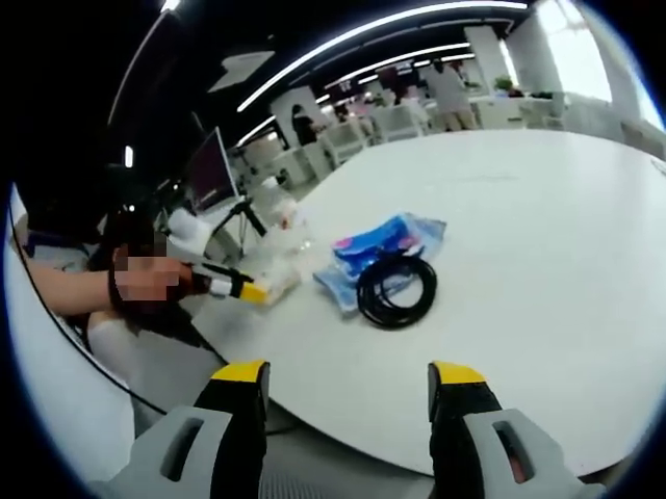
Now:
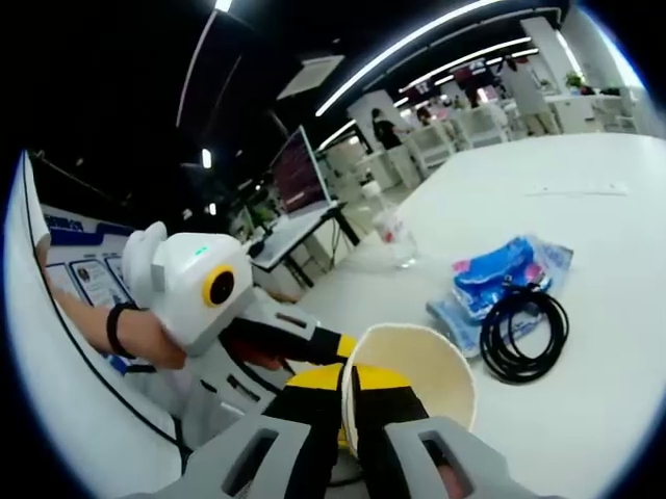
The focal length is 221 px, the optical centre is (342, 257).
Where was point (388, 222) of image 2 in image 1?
[285, 211]
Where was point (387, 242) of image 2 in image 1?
[284, 229]
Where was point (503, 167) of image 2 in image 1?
[402, 160]
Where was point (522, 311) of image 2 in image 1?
[396, 273]
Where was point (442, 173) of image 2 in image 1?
[348, 166]
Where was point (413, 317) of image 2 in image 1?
[303, 286]
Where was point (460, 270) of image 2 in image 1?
[343, 246]
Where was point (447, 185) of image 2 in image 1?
[349, 178]
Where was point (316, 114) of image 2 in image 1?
[238, 110]
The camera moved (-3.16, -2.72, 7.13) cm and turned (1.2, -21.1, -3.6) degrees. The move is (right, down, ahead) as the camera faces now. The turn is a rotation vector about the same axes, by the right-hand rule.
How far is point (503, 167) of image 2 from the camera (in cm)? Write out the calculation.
Match in image 1: (402, 160)
Lens distortion: too large to triangulate
Estimated depth ~ 53.3 cm
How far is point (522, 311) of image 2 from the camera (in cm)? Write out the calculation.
Match in image 1: (396, 273)
Lens distortion: too large to triangulate
Estimated depth ~ 19.4 cm
